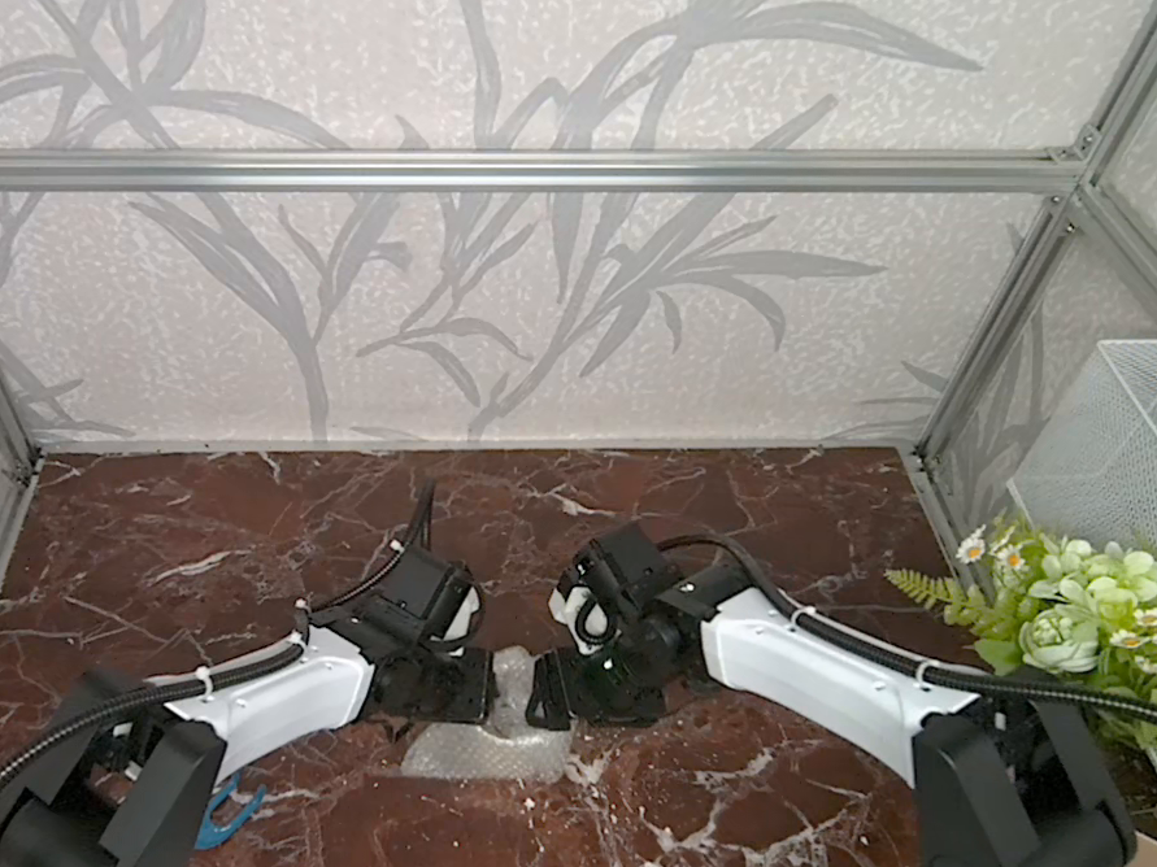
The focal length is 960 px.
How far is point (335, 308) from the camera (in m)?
1.114
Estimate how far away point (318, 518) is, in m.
1.164
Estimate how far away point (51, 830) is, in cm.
50.5
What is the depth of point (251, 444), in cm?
126.2
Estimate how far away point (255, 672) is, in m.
0.592
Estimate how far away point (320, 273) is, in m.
1.077
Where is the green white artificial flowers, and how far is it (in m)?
(1116, 618), 0.675 m
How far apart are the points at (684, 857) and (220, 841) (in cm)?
43.8
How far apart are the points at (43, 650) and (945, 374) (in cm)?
112.0
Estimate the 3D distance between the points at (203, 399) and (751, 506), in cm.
69.8
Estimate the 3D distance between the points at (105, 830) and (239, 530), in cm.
66.6
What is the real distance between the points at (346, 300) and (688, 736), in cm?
61.4
